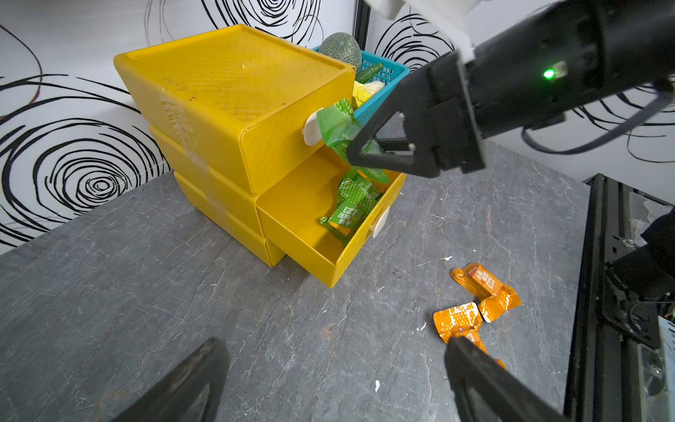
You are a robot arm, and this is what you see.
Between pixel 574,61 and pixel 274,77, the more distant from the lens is pixel 274,77.
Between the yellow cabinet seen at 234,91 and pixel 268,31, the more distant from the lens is pixel 268,31.
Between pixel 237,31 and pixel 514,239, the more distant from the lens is pixel 514,239.
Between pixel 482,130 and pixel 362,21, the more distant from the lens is pixel 362,21.
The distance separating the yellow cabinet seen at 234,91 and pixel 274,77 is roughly 5 centimetres.
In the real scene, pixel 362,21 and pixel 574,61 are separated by 77 centimetres, point to point.
